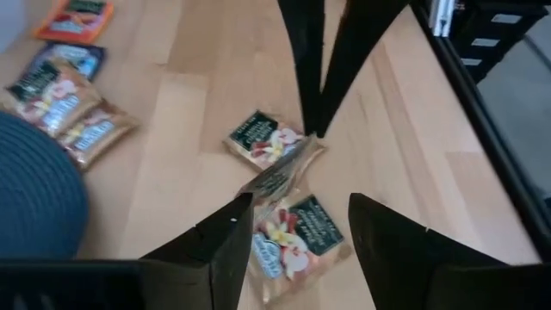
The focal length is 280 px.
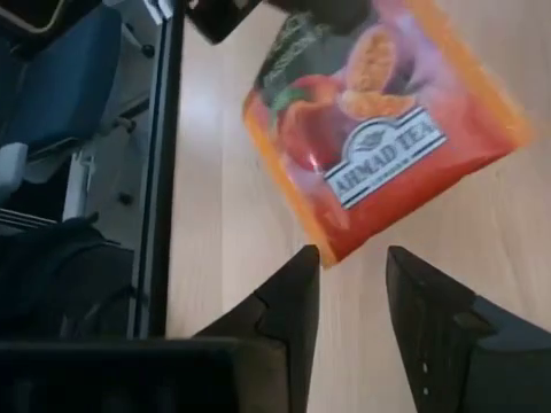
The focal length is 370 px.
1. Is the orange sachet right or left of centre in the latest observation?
right
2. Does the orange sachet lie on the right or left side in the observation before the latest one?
left
